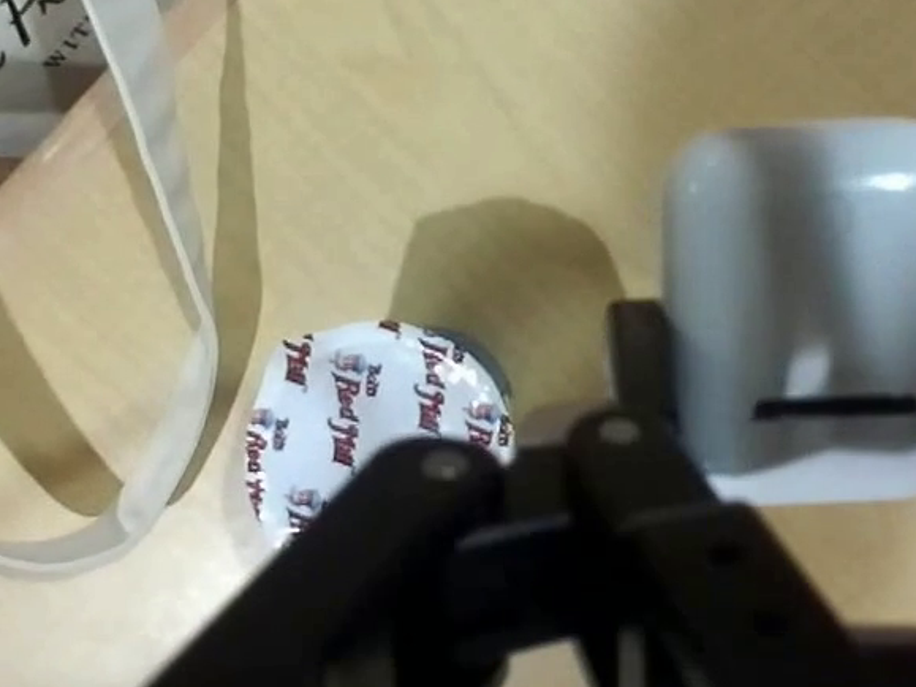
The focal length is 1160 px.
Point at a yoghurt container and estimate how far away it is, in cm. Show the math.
Pixel: (352, 409)
Opposite edges: (243, 458), (491, 364)
Size in pixels = sqrt((491 - 243)**2 + (458 - 364)**2) = 265 px
True size ~ 9.8 cm
Distance = focal length * true size / size in pixels = 1160 * 9.8 / 265 = 42.9 cm
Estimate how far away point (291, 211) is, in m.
0.50
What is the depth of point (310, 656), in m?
0.09
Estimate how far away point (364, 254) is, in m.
0.50
